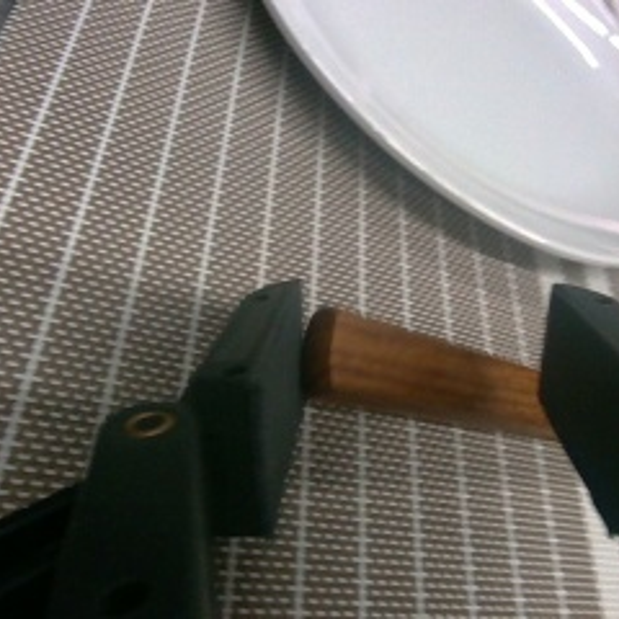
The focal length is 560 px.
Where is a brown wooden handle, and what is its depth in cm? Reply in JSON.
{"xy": [383, 367], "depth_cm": 9.6}
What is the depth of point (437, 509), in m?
0.121
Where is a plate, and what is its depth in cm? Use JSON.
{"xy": [504, 94], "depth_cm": 21.5}
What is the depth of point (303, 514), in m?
0.106
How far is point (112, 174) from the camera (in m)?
0.119
